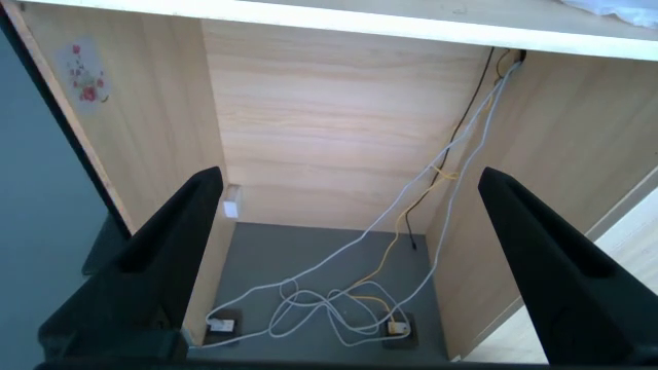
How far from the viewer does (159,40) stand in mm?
626

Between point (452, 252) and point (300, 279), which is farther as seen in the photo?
point (300, 279)

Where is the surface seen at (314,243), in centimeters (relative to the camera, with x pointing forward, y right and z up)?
(126.1, -5.6, -18.0)

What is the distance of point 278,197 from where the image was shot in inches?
47.85

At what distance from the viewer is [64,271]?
1058mm

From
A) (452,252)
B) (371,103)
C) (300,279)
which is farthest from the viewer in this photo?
(300,279)

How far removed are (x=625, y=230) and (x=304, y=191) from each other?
0.852m

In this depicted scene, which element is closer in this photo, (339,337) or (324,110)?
(324,110)

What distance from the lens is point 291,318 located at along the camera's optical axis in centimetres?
109.4

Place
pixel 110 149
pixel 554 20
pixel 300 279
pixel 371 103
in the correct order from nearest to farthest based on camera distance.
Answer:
pixel 554 20 < pixel 110 149 < pixel 371 103 < pixel 300 279

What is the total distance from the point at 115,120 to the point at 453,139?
0.834 m

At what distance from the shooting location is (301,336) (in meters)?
1.067

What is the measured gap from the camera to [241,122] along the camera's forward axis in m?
0.994

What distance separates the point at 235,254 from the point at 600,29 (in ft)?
3.670

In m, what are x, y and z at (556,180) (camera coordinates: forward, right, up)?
(0.663, 0.437, 0.027)

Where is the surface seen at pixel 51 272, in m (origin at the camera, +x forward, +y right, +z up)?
(1.052, -0.847, -0.239)

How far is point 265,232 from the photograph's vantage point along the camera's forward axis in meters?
1.275

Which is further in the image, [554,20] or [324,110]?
[324,110]

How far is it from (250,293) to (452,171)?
0.757m

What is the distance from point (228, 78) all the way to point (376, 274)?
78.4 centimetres

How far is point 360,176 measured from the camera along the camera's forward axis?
1.129m

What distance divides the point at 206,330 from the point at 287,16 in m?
0.991

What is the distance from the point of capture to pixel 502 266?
0.818m
